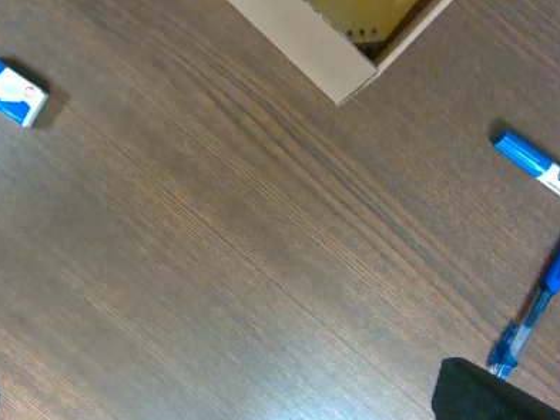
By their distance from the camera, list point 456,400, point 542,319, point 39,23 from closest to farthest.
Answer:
point 456,400 → point 39,23 → point 542,319

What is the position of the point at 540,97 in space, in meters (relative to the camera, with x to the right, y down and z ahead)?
(0.185, -0.081, 0.358)

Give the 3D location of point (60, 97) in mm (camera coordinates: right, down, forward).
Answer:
(-164, -84, 326)

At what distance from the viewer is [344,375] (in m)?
0.358

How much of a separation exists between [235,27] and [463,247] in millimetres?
232

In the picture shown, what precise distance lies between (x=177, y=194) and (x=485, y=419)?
282 mm

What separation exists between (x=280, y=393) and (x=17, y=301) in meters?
0.213

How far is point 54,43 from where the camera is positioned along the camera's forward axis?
1.059 feet

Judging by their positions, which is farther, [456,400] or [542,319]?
[542,319]

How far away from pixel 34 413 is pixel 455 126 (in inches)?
15.21

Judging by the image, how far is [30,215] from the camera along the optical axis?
0.329 m

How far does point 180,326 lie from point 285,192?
128 mm

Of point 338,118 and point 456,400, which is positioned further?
point 338,118

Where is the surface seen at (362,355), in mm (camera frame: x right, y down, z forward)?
(60, 109, 358)

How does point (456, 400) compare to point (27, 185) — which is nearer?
point (456, 400)

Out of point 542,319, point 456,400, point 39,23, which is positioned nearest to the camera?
point 456,400

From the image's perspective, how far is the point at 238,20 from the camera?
0.334 m

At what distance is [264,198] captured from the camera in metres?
0.344

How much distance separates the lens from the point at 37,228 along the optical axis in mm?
330

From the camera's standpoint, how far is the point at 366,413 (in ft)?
1.184

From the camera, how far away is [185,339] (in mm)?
345

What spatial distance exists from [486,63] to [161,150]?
243mm

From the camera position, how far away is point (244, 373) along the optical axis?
0.351m
